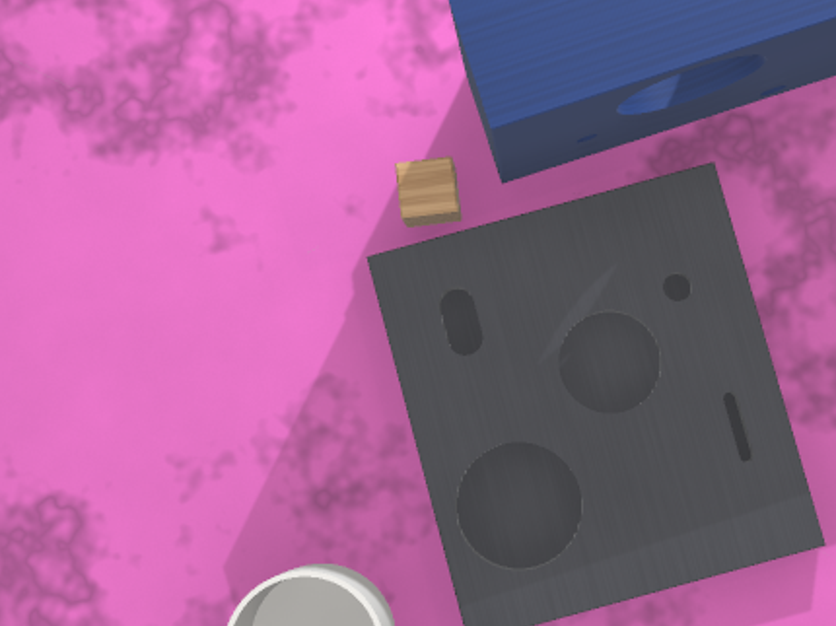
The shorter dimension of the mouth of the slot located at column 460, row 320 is 12 mm.
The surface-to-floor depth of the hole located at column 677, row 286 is 6 mm.
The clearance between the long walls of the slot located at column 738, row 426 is 5 mm.
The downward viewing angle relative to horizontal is 83 degrees.
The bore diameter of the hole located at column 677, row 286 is 10 mm.
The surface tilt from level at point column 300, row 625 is 0 degrees.
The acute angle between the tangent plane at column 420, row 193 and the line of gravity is 90 degrees.
